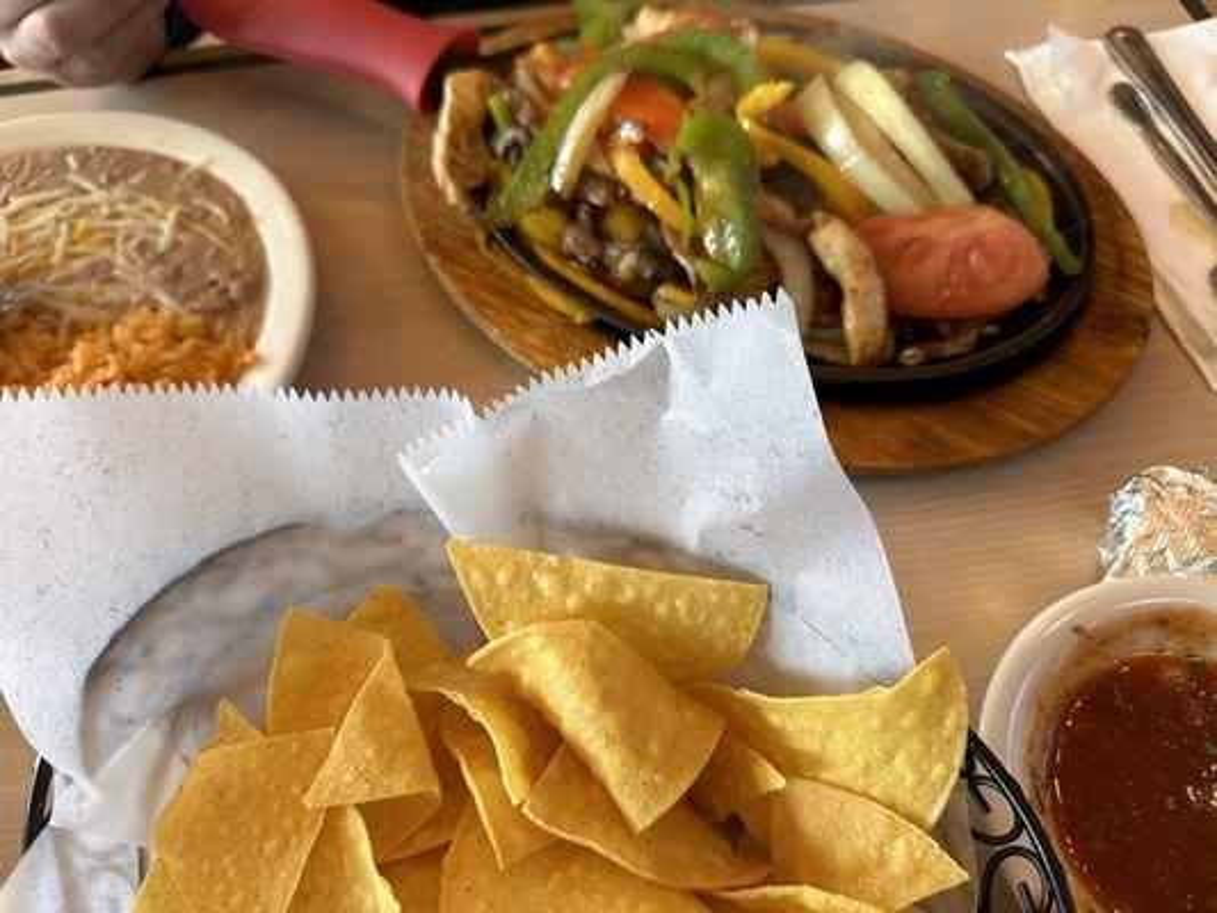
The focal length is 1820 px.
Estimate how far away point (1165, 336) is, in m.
0.697
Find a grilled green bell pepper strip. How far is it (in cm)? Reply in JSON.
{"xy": [567, 110], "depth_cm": 68.4}
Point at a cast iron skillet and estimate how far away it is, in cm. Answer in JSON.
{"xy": [992, 350], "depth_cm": 65.9}
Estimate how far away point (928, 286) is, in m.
0.665
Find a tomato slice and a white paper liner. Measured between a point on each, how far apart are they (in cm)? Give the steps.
Tomato slice: at (955, 261), depth ≈ 66.6 cm
White paper liner: at (690, 485), depth ≈ 50.7 cm
Gap across the image ≈ 13.1 cm
Depth gap = 66.6 − 50.7 = 15.9 cm
Distance = √(gap across the image² + depth gap²) = √(13.1² + 15.9²) = 20.6 cm
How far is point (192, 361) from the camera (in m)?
0.630
